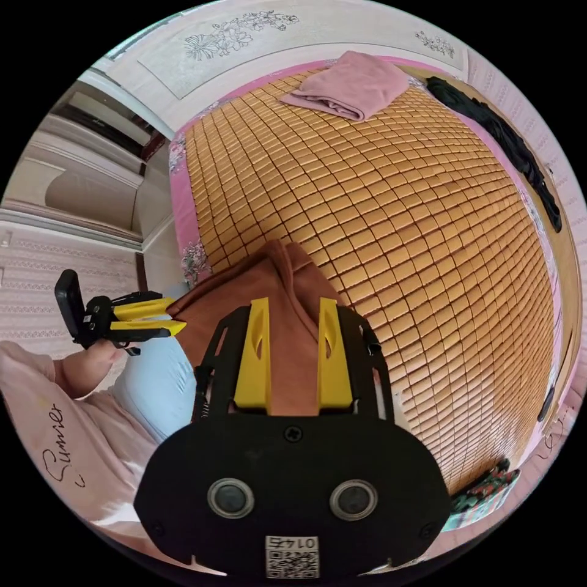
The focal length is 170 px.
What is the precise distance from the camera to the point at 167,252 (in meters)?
1.09

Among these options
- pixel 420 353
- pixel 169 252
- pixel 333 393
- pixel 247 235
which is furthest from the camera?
pixel 169 252

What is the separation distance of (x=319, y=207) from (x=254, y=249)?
0.430 feet

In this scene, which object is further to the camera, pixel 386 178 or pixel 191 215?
pixel 191 215

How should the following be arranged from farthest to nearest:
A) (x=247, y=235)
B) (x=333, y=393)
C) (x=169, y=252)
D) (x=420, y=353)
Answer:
(x=169, y=252) → (x=247, y=235) → (x=420, y=353) → (x=333, y=393)

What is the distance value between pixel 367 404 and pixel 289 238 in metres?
0.26

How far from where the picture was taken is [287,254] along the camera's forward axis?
0.25m

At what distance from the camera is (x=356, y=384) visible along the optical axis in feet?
0.21

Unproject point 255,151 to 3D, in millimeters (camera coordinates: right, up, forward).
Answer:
(-85, 323, 291)

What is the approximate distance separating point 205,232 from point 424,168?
0.46 m

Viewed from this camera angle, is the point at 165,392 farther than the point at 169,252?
No

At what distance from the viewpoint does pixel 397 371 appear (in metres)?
0.23

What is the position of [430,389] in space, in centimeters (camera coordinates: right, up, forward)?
(23.8, -15.9, 21.6)

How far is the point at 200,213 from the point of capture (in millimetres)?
320

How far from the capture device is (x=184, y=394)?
321 mm

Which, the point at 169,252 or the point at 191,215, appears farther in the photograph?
the point at 169,252

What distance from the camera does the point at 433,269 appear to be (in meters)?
0.22

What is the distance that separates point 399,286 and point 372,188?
17.2 cm

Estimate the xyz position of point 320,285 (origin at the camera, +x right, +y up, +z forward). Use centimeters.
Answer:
(3.8, 1.8, 24.5)

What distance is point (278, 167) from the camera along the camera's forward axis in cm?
27.5

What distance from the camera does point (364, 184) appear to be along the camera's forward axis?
24.4 centimetres

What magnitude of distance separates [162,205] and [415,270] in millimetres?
1841

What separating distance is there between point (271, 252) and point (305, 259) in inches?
2.12
